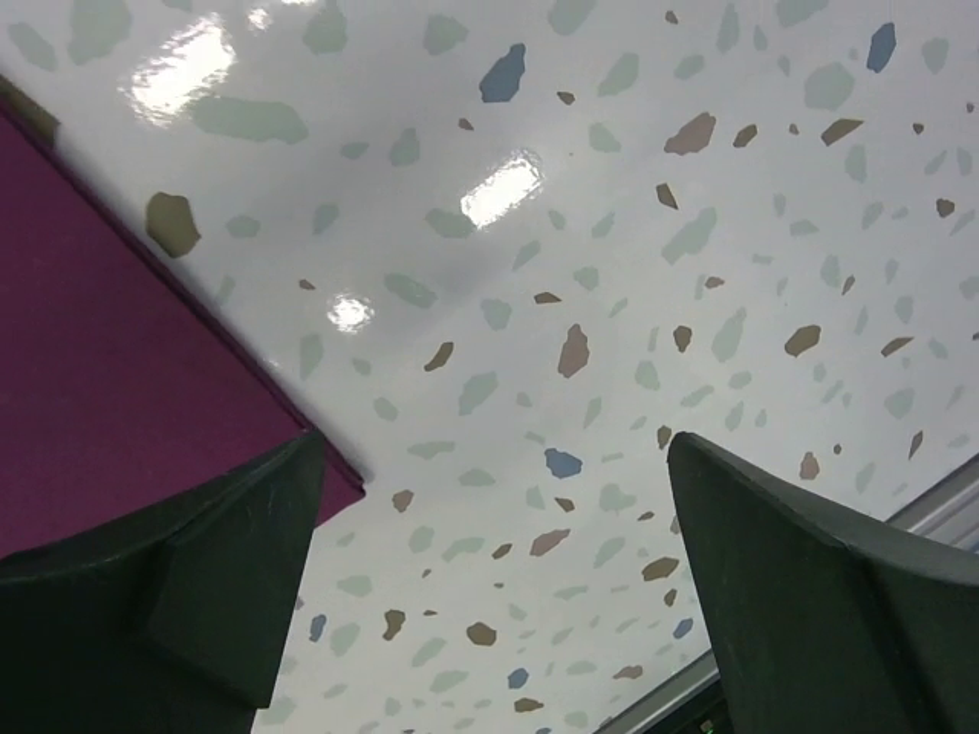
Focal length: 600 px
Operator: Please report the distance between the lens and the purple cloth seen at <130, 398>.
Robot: Roughly 19.4 cm
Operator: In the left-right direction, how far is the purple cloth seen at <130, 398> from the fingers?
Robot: 12.0 cm left
